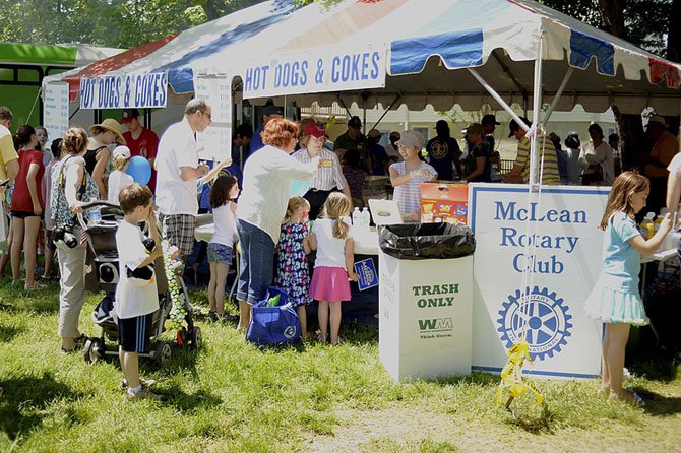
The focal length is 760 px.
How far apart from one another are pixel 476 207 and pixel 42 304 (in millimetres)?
4625

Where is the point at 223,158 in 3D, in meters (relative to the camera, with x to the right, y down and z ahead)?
(-1.22, -0.70, 7.83)

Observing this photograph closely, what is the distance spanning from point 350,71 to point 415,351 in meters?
2.66

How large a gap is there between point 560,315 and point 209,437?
102 inches

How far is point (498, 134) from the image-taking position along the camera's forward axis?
1571 inches

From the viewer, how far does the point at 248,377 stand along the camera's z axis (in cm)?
529

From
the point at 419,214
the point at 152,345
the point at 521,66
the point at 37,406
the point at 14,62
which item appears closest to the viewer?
the point at 37,406

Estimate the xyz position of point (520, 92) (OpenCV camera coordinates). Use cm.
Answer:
(293, -217, 1224)

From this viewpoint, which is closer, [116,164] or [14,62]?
[116,164]

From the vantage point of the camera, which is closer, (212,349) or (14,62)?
(212,349)

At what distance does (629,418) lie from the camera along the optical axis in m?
4.61

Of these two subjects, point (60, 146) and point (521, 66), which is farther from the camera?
point (521, 66)

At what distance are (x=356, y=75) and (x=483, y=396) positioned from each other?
3026mm

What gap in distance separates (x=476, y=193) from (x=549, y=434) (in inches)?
71.1

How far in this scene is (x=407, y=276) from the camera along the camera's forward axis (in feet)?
16.9

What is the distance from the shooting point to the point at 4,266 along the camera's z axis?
8688mm

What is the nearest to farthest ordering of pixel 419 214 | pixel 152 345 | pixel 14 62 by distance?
pixel 152 345
pixel 419 214
pixel 14 62

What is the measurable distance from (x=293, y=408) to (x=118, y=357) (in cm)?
167

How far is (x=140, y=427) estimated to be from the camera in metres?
4.43

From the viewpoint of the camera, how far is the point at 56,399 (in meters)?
4.88

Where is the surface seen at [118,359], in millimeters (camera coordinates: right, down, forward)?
(-1672, 998, 5684)

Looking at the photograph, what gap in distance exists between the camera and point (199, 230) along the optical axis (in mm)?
7359

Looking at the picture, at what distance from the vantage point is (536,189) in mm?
5309
